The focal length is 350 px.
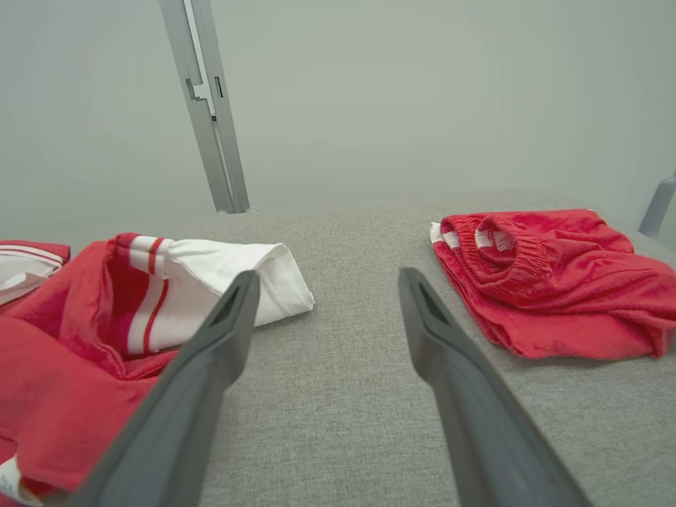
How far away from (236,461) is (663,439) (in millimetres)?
227

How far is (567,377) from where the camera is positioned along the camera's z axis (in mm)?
221

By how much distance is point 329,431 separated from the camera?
0.193m

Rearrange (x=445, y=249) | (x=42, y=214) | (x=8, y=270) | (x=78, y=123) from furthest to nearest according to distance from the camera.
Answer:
(x=42, y=214), (x=78, y=123), (x=445, y=249), (x=8, y=270)

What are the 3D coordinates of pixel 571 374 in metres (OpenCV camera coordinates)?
(0.145, 0.075, 0.222)

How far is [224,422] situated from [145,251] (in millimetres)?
112

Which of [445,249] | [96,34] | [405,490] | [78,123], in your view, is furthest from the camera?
[78,123]

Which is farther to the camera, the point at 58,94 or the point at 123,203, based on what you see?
the point at 123,203

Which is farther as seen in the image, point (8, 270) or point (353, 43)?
point (353, 43)

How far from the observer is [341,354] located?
0.775 feet

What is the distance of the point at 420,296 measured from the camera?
9.8cm

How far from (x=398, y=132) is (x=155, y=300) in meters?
0.591

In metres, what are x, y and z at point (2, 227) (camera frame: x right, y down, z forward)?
(-0.749, -0.059, 0.712)

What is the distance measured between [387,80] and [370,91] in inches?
1.41

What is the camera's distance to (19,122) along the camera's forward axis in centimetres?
60.5

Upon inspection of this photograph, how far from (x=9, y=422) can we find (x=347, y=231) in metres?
0.302

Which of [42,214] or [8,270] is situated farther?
[42,214]

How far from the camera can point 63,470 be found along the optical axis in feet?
0.466

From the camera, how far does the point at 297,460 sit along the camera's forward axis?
0.595ft

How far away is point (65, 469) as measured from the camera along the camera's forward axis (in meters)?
0.142

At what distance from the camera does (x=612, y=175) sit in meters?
0.782

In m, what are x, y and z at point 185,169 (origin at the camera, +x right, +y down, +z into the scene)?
(-0.310, -0.171, 0.690)

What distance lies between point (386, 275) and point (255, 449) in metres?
0.173
